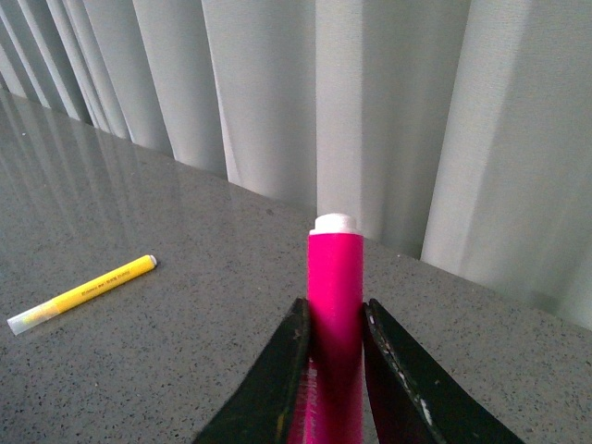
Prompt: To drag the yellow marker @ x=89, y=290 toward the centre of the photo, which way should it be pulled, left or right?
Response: Right.

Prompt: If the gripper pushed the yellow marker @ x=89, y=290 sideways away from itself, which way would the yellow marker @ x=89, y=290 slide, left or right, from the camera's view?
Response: Left.

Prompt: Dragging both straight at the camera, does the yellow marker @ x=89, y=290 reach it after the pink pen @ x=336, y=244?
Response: Yes.

